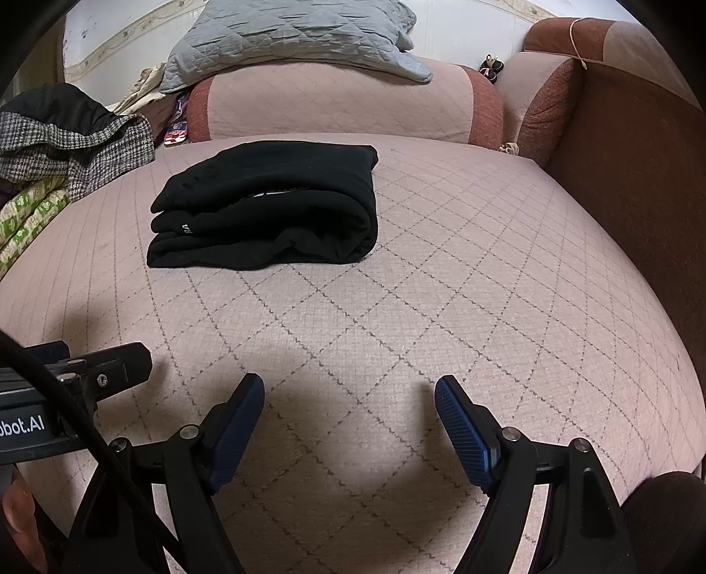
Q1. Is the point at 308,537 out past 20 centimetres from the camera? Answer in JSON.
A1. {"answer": false}

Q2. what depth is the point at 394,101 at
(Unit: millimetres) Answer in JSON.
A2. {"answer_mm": 464}

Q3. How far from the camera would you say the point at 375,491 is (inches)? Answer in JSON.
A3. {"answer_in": 3.8}

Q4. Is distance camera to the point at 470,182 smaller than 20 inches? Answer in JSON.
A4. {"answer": true}

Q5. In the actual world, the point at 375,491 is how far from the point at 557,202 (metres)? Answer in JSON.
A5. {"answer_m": 0.471}

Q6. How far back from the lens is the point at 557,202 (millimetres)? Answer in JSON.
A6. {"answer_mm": 324}

